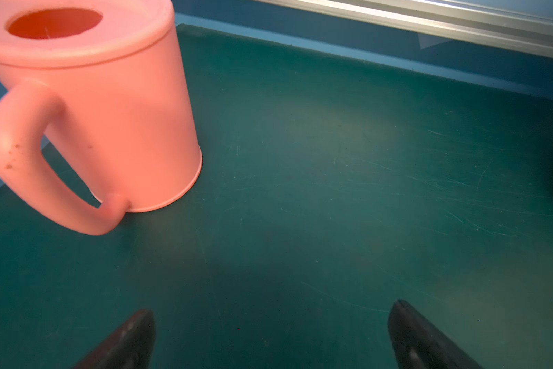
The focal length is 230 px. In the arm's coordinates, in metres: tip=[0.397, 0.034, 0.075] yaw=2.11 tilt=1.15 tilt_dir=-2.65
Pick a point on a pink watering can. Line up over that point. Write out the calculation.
Pink watering can: at (103, 98)
Going straight down, the gripper lands at: (257, 336)
Gap right in the picture ≈ -0.079 m
Gap up in the picture ≈ 0.076 m
Picture right, in the arm's axes = (cos(yaw), sin(yaw)) = (cos(2.11), sin(2.11)) = (-0.513, 0.858)
Picture up, in the arm's axes = (-sin(yaw), cos(yaw)) = (-0.858, -0.513)
Move = gap right × picture right + gap up × picture up = -0.079 × (-0.513, 0.858) + 0.076 × (-0.858, -0.513) = (-0.025, -0.107) m
Goal = tip + move = (0.397, 0.034) + (-0.025, -0.107) = (0.372, -0.073) m
Distance to move = √((-0.025)² + (-0.107)²) = 0.110 m
Lined up before the move (within 0.02 m)? 0.110 ≥ 0.02, so no
